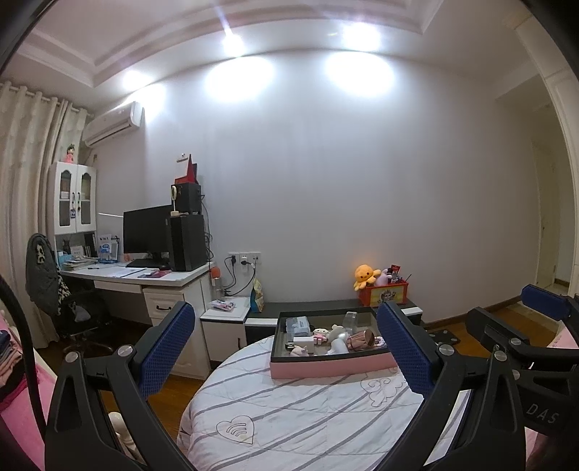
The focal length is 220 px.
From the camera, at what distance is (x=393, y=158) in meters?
1.47

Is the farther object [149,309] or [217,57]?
[217,57]

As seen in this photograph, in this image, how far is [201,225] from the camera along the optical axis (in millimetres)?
1484

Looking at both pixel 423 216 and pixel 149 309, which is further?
pixel 423 216

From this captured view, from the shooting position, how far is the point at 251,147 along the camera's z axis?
5.055 feet

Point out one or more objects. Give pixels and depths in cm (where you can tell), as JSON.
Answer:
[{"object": "shallow tray", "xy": [326, 368], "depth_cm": 38.8}, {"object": "white box", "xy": [304, 341], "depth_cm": 47.6}, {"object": "striped white quilt", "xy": [308, 417], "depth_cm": 27.9}, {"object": "blue-grey tissue pack", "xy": [297, 324], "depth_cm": 54.7}, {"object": "white desk", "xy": [134, 279], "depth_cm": 112.0}, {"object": "clear container", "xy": [350, 321]}]

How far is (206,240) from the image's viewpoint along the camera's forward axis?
1598mm

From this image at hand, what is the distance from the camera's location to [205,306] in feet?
4.49

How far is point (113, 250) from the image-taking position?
1644 millimetres

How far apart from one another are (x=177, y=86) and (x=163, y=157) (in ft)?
2.41

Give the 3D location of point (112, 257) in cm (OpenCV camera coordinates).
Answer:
(-161.4, 17.4, 162.8)

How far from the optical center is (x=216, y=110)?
5.050ft

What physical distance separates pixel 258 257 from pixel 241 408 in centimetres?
130.8

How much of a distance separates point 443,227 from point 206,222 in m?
1.88

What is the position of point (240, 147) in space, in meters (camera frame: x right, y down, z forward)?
(-0.323, -0.679, 1.546)

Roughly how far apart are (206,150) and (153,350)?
175.5 centimetres

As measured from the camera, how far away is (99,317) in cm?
121.3
